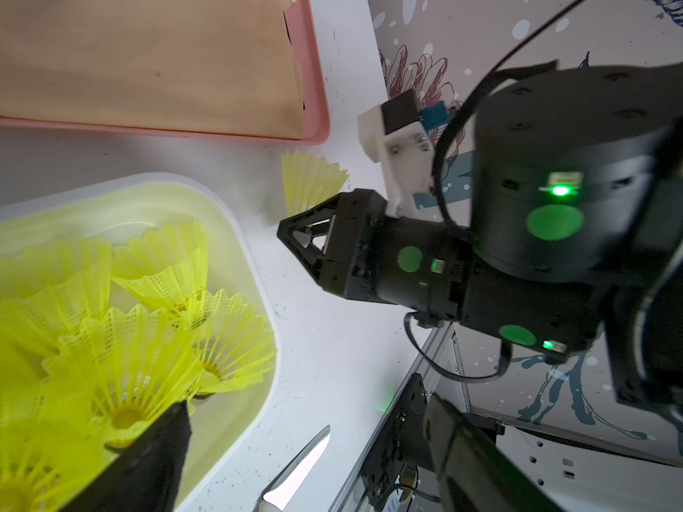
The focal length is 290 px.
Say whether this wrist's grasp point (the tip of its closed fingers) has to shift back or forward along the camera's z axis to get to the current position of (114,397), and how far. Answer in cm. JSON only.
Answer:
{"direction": "forward", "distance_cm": 3.7}

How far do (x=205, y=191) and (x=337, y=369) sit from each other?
0.270 metres

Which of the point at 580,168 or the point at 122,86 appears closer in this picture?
the point at 580,168

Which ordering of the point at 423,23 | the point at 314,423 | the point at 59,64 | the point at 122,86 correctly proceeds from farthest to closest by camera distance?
1. the point at 423,23
2. the point at 314,423
3. the point at 122,86
4. the point at 59,64

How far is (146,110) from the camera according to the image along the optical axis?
0.626 feet

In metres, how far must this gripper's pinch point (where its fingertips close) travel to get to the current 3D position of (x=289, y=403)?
0.226

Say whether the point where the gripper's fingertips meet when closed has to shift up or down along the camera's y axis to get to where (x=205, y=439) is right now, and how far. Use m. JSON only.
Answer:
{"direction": "down", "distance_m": 0.062}

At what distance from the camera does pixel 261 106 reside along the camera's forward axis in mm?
276

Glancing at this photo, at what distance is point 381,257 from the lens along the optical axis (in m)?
0.187

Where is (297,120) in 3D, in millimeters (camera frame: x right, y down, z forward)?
(-51, -143, 317)

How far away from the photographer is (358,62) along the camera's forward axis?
45.4 cm

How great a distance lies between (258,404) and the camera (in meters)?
0.193

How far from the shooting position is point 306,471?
306mm

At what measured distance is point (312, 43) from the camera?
34.5 centimetres

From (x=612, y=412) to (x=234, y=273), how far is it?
0.769 meters

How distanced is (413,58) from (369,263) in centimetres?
53.7

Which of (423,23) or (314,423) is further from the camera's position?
(423,23)

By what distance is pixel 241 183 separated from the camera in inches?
10.41

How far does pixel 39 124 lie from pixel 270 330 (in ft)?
0.579

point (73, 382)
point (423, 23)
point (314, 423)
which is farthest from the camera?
point (423, 23)

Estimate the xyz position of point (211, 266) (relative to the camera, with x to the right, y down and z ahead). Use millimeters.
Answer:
(-93, 7, 196)

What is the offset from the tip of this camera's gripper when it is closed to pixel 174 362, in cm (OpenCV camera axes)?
(-8.4, 0.7, 5.7)

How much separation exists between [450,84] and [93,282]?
0.615m

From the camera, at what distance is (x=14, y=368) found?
4.38 inches

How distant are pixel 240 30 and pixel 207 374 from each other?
11.04 inches

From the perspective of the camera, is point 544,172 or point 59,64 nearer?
point 544,172

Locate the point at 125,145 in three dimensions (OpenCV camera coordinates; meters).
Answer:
(-0.154, -0.073, 0.187)
